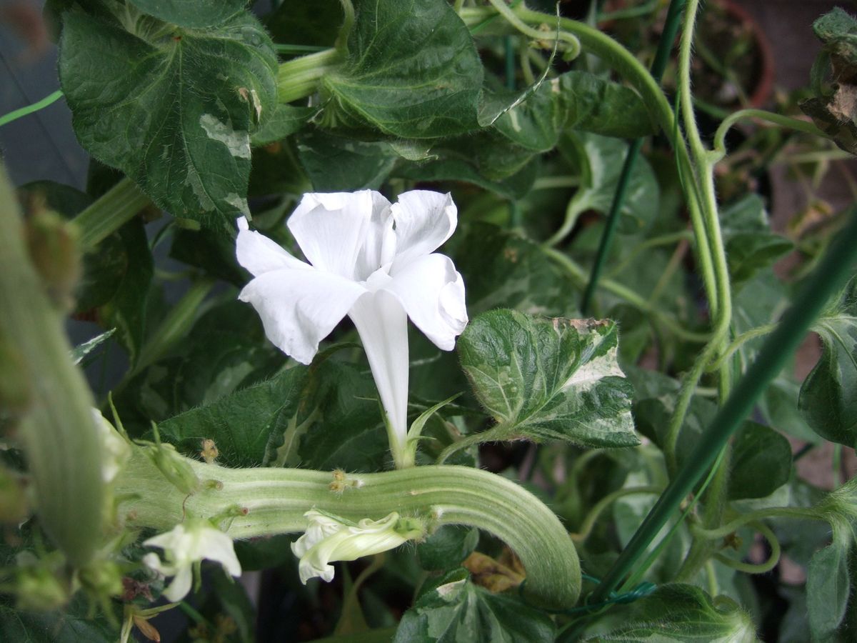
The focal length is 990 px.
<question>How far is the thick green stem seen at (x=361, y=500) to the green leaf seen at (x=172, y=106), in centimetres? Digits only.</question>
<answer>10.8</answer>
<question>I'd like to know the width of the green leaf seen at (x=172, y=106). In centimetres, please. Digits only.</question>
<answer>5.6</answer>
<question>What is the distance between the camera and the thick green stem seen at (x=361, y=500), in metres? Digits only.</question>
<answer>0.224</answer>
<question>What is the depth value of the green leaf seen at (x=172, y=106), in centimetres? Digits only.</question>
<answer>24.7</answer>
